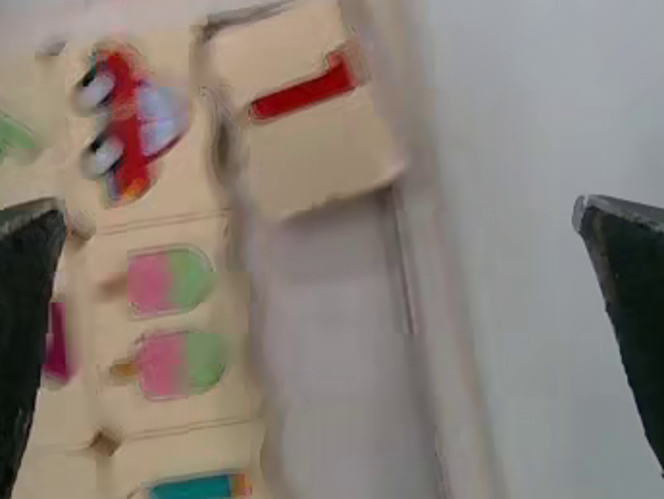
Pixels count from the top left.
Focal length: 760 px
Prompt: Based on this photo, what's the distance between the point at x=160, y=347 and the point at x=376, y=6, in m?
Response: About 0.069 m

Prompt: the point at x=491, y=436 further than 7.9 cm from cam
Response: Yes

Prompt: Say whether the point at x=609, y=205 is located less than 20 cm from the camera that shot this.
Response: Yes

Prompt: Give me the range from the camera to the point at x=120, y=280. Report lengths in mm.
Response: About 127 mm

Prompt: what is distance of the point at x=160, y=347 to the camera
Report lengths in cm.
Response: About 12.8 cm

